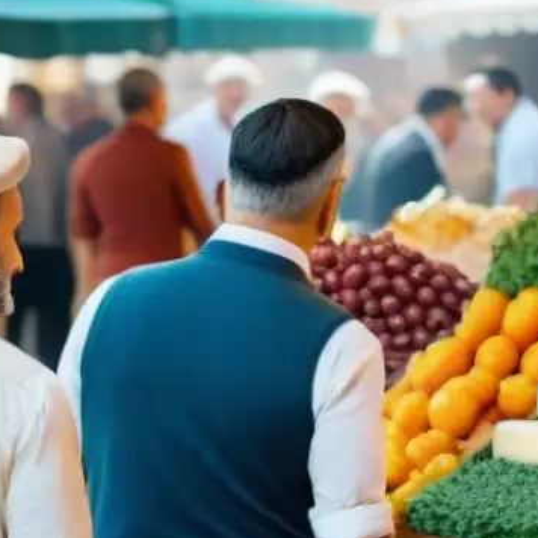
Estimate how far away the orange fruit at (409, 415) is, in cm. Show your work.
Opposite edges: (407, 392), (407, 439)
True size ≈ 12.7 cm
Size in pixels = 439 - 392 = 47 px
Focal length ≈ 1970 px
Depth = focal length * true size / size in pixels = 1970 * 12.7 / 47 = 532.3 cm
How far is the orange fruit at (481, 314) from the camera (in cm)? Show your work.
Opposite edges: (500, 291), (469, 346)
True size ≈ 17.6 cm
Size in pixels = sqrt((500 - 469)^2 + (346 - 291)^2) = 63 px
Depth = focal length * true size / size in pixels = 1970 * 17.6 / 63 = 550.3 cm
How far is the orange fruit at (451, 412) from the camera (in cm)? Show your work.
Opposite edges: (459, 376), (459, 439)
True size ≈ 16.7 cm
Size in pixels = 439 - 376 = 63 px
Depth = focal length * true size / size in pixels = 1970 * 16.7 / 63 = 522.2 cm
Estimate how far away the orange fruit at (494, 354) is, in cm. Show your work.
Opposite edges: (474, 356), (520, 356)
True size ≈ 12.5 cm
Size in pixels = 520 - 474 = 46 px
Depth = focal length * true size / size in pixels = 1970 * 12.5 / 46 = 535.3 cm
